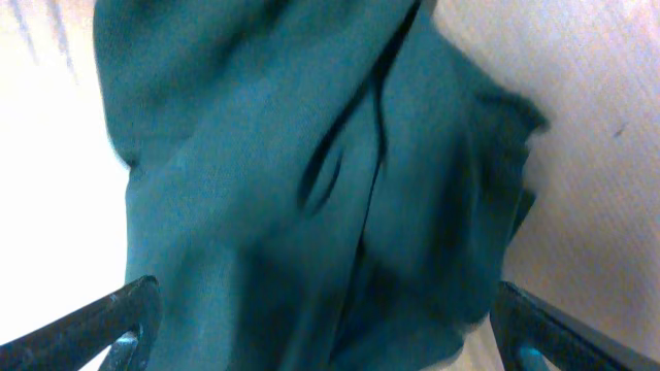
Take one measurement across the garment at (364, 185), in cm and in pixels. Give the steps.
Real size ~ 18.2 cm
Edges: (128, 185), (521, 185)
Size in pixels = 521 - 128 = 393 px
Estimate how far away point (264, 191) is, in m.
0.133
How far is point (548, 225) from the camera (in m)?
0.168
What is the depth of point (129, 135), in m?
0.147
